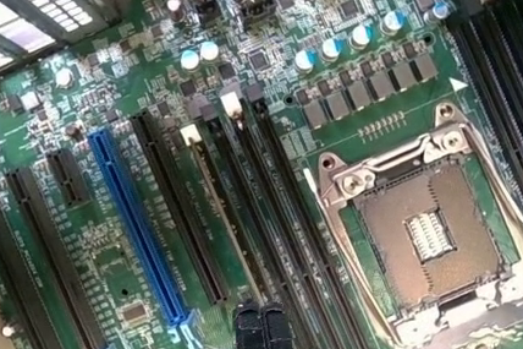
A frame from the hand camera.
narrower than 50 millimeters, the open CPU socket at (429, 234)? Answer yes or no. no
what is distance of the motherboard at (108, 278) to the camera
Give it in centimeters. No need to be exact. around 22 centimeters
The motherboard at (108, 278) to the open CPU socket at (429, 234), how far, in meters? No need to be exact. around 0.14 meters
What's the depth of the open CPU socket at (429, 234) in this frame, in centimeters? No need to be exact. around 21 centimeters
